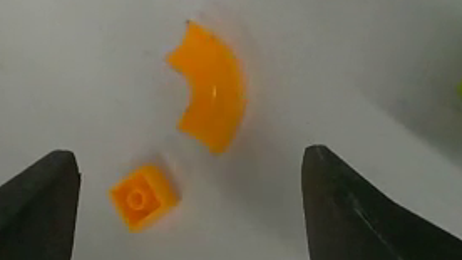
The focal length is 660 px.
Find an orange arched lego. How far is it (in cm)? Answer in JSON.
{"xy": [203, 59], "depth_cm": 21.6}
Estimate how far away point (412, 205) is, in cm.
19.4
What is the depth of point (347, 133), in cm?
20.2
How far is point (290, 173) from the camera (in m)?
0.207
